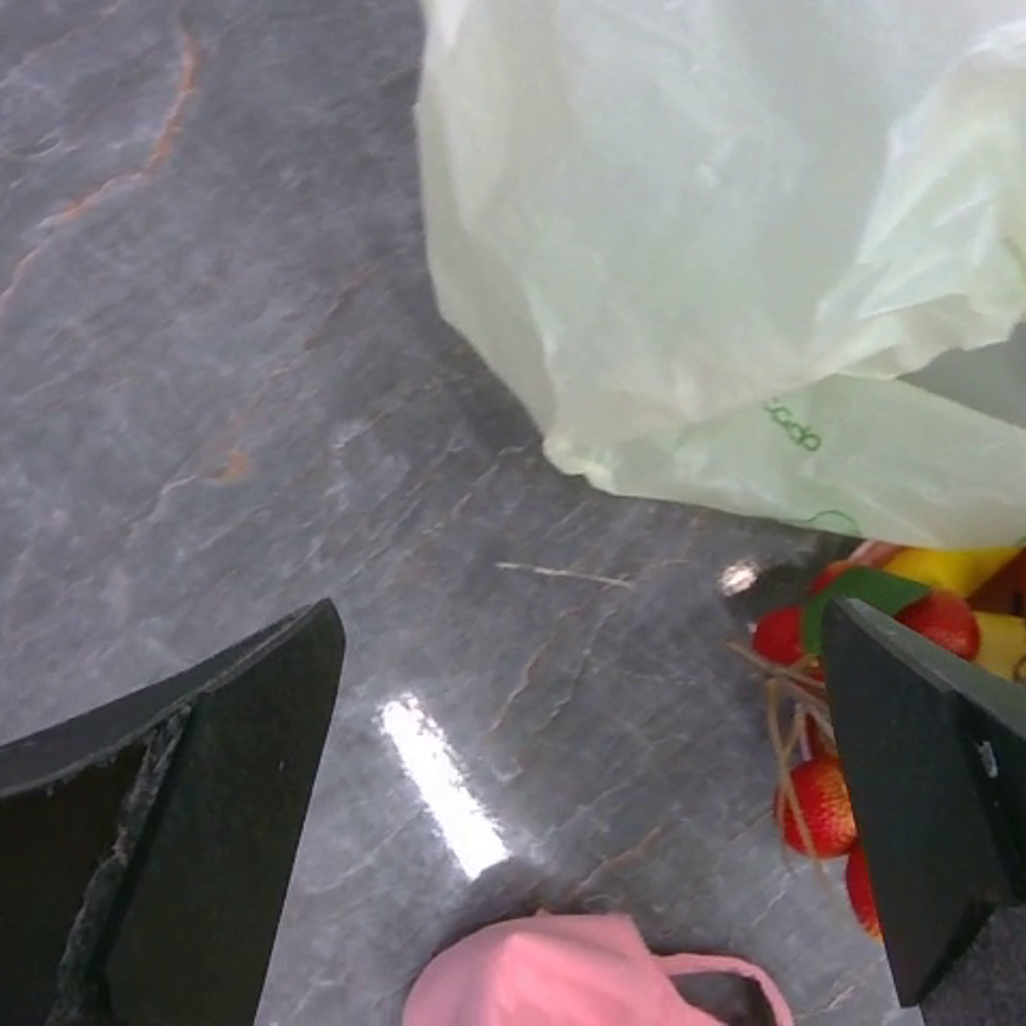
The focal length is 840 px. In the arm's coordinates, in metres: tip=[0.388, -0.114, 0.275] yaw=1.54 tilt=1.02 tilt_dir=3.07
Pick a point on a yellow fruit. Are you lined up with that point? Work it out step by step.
Yellow fruit: pixel (958, 571)
Going straight down, the gripper lands at: (546, 630)
Gap right in the picture ~ 0.193 m
Gap up in the picture ~ 0.027 m
Picture right, in the arm's axes = (cos(yaw), sin(yaw)) = (cos(1.54), sin(1.54)) = (0.031, 1.000)
Picture up, in the arm's axes = (-sin(yaw), cos(yaw)) = (-1.000, 0.031)
Move = gap right * picture right + gap up * picture up = 0.193 * (0.031, 1.000) + 0.027 * (-1.000, 0.031) = (-0.021, 0.194) m
Goal = tip + move = (0.388, -0.114) + (-0.021, 0.194) = (0.367, 0.080) m
Length of the move = sqrt((-0.021)**2 + 0.194**2) = 0.195 m
Lined up (within 0.02 m)? 0.195 >= 0.02, so no
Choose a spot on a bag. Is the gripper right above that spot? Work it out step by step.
Bag: pixel (546, 971)
Going straight down, the gripper lands at: (546, 630)
Gap right in the picture ~ -0.001 m
Gap up in the picture ~ -0.142 m
Picture right, in the arm's axes = (cos(yaw), sin(yaw)) = (cos(1.54), sin(1.54)) = (0.031, 1.000)
Picture up, in the arm's axes = (-sin(yaw), cos(yaw)) = (-1.000, 0.031)
Move = gap right * picture right + gap up * picture up = -0.001 * (0.031, 1.000) + (-0.142) * (-1.000, 0.031) = (0.142, -0.005) m
Goal = tip + move = (0.388, -0.114) + (0.142, -0.005) = (0.530, -0.119) m
Length of the move = sqrt(0.142**2 + (-0.005)**2) = 0.142 m
Lined up (within 0.02 m)? 0.142 >= 0.02, so no
